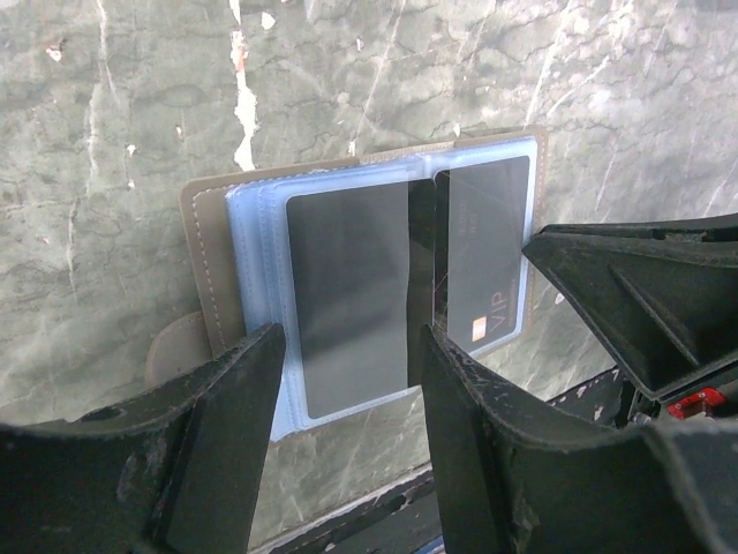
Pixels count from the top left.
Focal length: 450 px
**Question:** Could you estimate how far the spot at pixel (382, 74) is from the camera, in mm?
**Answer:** 151

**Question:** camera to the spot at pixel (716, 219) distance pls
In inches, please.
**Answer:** 7.1

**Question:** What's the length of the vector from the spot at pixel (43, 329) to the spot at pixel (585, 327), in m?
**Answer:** 0.273

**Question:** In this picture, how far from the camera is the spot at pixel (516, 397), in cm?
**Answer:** 8.9

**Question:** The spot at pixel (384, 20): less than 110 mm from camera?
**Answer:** no

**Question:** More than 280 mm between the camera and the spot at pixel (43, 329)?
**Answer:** no

